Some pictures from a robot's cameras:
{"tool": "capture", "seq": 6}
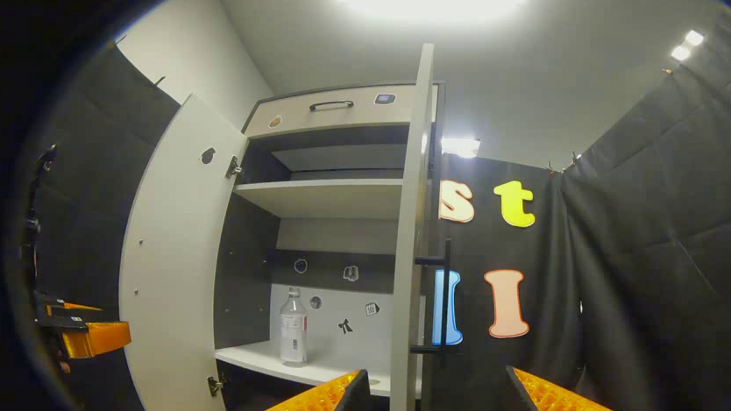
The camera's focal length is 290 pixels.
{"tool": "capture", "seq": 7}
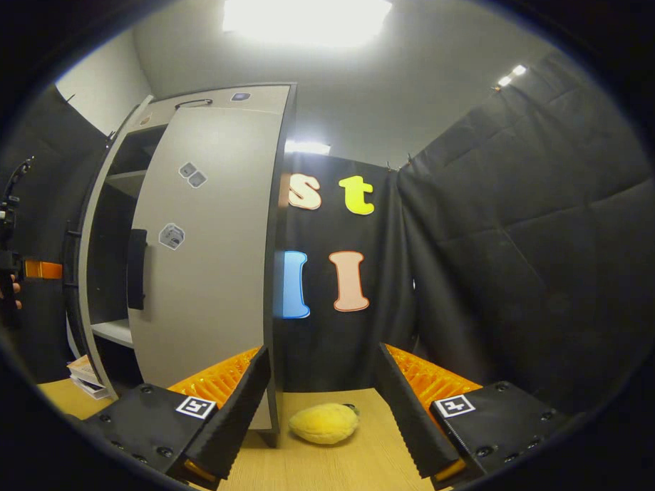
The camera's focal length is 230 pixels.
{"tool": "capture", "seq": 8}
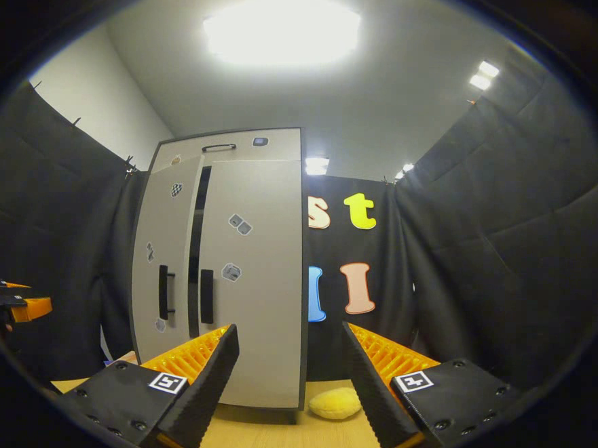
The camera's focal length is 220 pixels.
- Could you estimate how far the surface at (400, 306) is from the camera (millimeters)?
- 991 mm.
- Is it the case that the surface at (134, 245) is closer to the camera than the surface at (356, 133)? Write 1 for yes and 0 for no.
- 1
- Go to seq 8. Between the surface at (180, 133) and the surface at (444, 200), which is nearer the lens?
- The surface at (444, 200).
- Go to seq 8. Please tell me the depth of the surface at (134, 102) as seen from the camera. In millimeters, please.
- 1422 mm.
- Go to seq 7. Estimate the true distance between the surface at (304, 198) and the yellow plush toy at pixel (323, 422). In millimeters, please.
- 979 mm.
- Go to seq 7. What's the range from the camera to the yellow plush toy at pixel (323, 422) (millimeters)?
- 417 mm.
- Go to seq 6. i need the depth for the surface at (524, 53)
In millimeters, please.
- 1438 mm.
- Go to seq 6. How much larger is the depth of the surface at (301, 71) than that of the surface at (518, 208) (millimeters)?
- 1115 mm.
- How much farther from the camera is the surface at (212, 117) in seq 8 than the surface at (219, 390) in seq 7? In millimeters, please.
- 1985 mm.
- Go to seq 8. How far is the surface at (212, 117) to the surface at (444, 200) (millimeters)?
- 2432 mm.
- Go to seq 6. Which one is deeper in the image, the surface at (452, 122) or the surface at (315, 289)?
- The surface at (452, 122).
